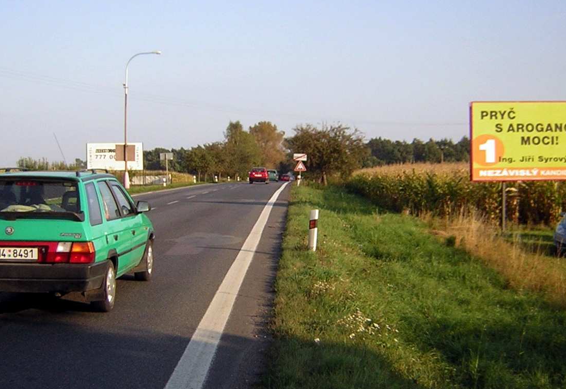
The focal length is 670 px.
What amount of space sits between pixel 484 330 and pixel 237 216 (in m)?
14.9

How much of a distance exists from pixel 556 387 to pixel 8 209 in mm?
6329

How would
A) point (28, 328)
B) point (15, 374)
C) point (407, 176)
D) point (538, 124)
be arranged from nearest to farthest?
point (15, 374)
point (28, 328)
point (538, 124)
point (407, 176)

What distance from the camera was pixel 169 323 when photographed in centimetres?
767

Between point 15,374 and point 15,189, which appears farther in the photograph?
point 15,189

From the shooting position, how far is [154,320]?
7.81m

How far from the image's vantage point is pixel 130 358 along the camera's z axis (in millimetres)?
6291

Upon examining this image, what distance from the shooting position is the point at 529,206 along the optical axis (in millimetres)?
24810

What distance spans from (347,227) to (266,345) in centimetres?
1254

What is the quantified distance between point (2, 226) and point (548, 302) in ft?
26.8

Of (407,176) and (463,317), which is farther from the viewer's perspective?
(407,176)

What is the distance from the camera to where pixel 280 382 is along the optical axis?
17.6ft

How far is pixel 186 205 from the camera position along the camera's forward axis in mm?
28633

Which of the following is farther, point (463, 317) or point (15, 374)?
point (463, 317)

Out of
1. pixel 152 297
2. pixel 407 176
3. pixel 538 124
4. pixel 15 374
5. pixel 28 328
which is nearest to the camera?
pixel 15 374

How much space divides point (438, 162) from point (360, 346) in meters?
25.6

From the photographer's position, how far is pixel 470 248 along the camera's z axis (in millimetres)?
14770

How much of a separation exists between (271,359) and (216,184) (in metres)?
59.0

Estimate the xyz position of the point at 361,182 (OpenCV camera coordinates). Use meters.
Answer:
(4.68, -0.71, 39.75)

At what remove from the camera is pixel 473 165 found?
22.4 metres

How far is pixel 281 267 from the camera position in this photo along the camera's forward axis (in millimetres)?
11361

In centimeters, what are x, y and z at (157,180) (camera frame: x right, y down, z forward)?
(-1317, -153, 7051)

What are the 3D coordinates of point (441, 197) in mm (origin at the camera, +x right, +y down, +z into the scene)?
(5990, 115, 25234)
